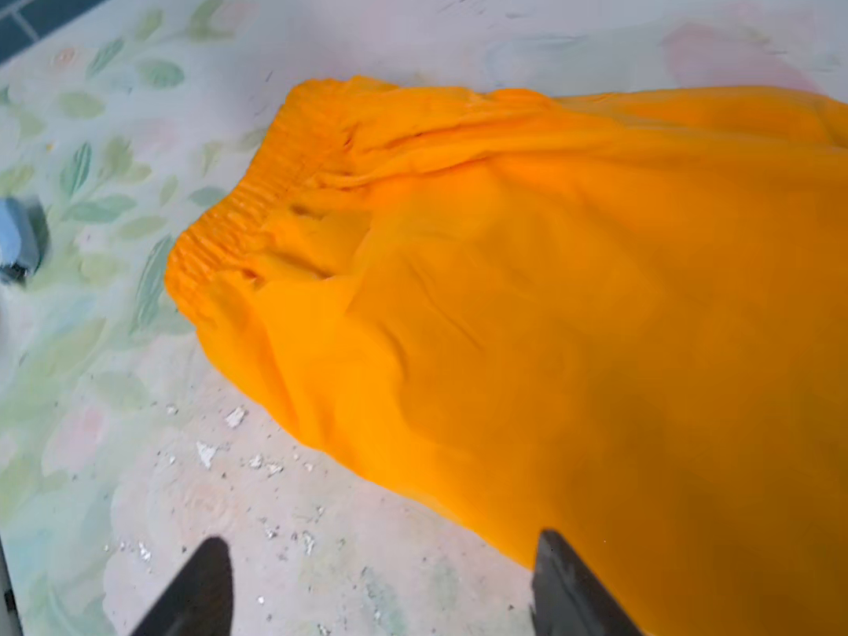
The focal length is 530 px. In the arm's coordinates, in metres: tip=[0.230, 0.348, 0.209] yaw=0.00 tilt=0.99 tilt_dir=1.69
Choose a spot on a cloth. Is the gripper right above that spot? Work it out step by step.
Cloth: pixel (714, 329)
Going straight down, the gripper lands at: (435, 568)
Gap right in the image ≈ 0.143 m
Gap up in the image ≈ 0.094 m
Image right, in the arm's axes = (cos(yaw), sin(yaw)) = (cos(0.00), sin(0.00)) = (1.000, 0.000)
Image up, in the arm's axes = (-sin(yaw), cos(yaw)) = (0.000, 1.000)
Move = gap right × image right + gap up × image up = 0.143 × (1.000, 0.000) + 0.094 × (0.000, 1.000) = (0.143, 0.094) m
New position = tip + move = (0.230, 0.348) + (0.143, 0.094) = (0.373, 0.442) m
Distance to move = √(0.143² + 0.094²) = 0.171 m
Lined up (within 0.02 m)? 0.171 ≥ 0.02, so no
